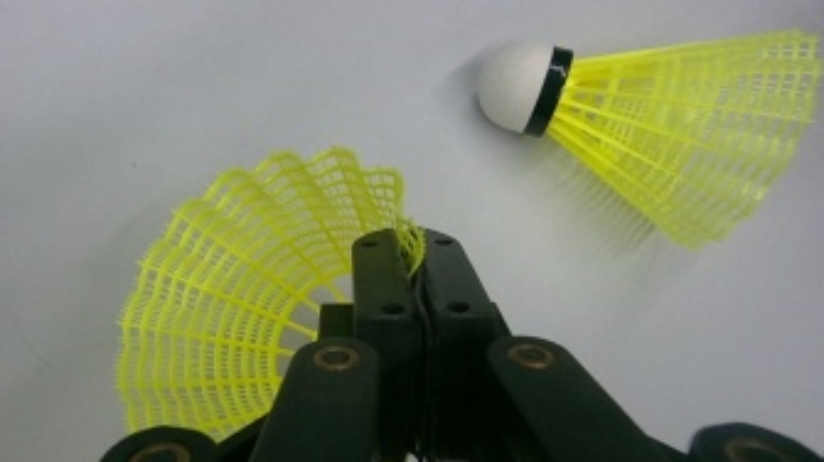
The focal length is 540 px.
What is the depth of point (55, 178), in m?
0.145
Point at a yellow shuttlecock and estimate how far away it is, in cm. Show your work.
Position in the image: (680, 116)
Edge pixels: (650, 49), (658, 223)
Size in the image = sqrt((658 - 650)**2 + (223 - 49)**2) = 174 px
True size ~ 5.1 cm
Depth = focal length * true size / size in the image = 540 * 5.1 / 174 = 15.8 cm
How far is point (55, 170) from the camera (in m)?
0.145
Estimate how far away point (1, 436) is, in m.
0.135
